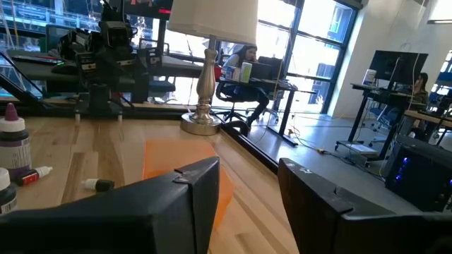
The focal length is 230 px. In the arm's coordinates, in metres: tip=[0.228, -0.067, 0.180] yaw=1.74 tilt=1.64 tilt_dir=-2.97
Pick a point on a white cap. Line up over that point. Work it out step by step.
White cap: pixel (5, 182)
Spot straight below the gripper: below the picture
Error right in the picture ~ -0.223 m
Error up in the picture ~ 0.104 m
Picture right, in the arm's axes = (cos(yaw), sin(yaw)) = (cos(1.74), sin(1.74)) = (-0.168, 0.986)
Picture up, in the arm's axes = (-sin(yaw), cos(yaw)) = (-0.986, -0.168)
Move = error right * picture right + error up * picture up = -0.223 * (-0.168, 0.986) + 0.104 * (-0.986, -0.168) = (-0.065, -0.237) m
New position = tip + move = (0.228, -0.067) + (-0.065, -0.237) = (0.163, -0.304) m
Length of the move = sqrt((-0.065)**2 + (-0.237)**2) = 0.246 m
Lined up before moving (within 0.02 m)? 0.246 >= 0.02, so no
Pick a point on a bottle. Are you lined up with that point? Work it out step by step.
Bottle: pixel (15, 140)
Spot straight below the gripper: below the picture
Error right in the picture ~ -0.314 m
Error up in the picture ~ 0.218 m
Picture right, in the arm's axes = (cos(yaw), sin(yaw)) = (cos(1.74), sin(1.74)) = (-0.168, 0.986)
Picture up, in the arm's axes = (-sin(yaw), cos(yaw)) = (-0.986, -0.168)
Move = error right * picture right + error up * picture up = -0.314 * (-0.168, 0.986) + 0.218 * (-0.986, -0.168) = (-0.162, -0.346) m
New position = tip + move = (0.228, -0.067) + (-0.162, -0.346) = (0.066, -0.413) m
Length of the move = sqrt((-0.162)**2 + (-0.346)**2) = 0.382 m
Lined up (within 0.02 m)? 0.382 >= 0.02, so no
